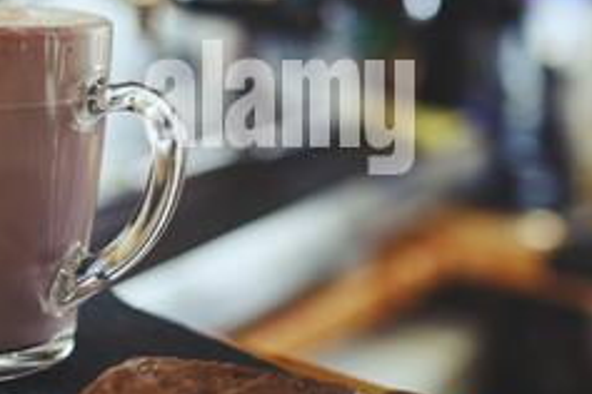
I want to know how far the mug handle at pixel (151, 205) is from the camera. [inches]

20

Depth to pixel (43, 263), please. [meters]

0.51

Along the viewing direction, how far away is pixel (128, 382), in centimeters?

48

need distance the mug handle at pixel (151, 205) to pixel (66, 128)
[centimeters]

4

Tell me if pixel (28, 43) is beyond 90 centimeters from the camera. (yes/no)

no

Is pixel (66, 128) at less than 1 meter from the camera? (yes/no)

yes

